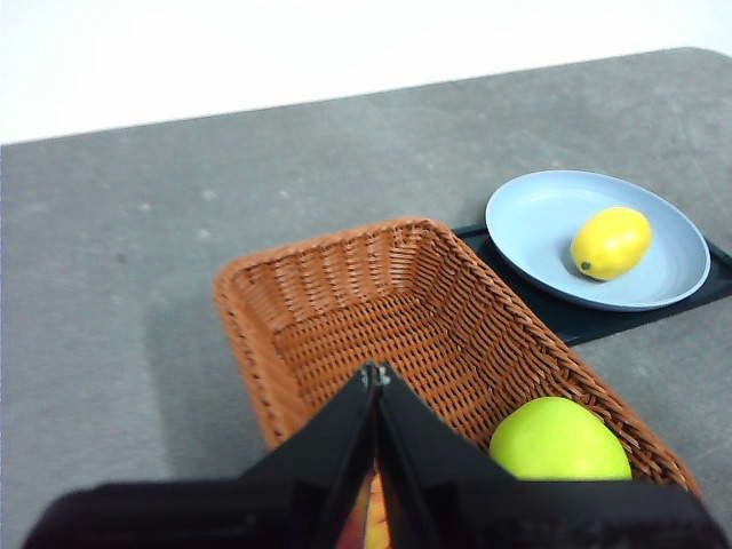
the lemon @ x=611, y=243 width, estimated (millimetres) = 73
